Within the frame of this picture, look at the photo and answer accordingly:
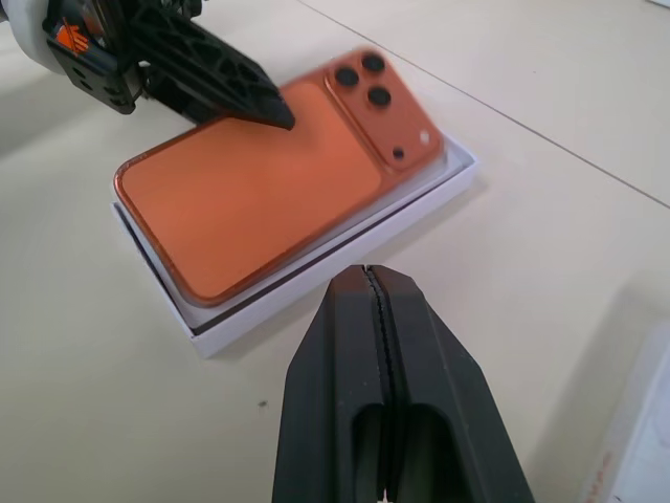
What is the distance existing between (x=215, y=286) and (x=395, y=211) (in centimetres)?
9.4

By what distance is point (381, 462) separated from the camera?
0.209ft

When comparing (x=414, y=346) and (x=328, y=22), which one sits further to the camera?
(x=328, y=22)

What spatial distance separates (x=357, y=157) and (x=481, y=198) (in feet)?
0.225

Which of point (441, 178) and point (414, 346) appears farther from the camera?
point (441, 178)

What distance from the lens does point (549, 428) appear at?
159 millimetres

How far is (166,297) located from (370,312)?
0.415 feet

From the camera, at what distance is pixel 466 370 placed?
6.5 centimetres

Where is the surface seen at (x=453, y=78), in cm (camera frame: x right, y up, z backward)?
(8.2, 11.5, -27.2)

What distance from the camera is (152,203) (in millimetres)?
179

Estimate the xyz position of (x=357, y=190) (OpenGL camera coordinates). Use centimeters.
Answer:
(1.3, 2.9, -19.8)

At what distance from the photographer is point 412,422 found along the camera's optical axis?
60 mm

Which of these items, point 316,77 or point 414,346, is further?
point 316,77

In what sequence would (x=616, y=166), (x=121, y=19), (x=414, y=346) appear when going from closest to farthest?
(x=414, y=346) → (x=121, y=19) → (x=616, y=166)

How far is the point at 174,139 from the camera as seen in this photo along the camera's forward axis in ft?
0.622

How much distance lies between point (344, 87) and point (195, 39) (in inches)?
3.00

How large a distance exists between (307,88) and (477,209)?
107 mm

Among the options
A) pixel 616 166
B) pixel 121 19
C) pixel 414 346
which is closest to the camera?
pixel 414 346

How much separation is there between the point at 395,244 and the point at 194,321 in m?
0.098

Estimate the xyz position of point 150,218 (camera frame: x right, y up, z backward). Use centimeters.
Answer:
(-7.7, 1.4, -17.8)

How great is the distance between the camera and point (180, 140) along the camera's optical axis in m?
0.189

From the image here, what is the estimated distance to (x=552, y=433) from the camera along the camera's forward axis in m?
0.158

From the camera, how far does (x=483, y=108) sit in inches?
10.01
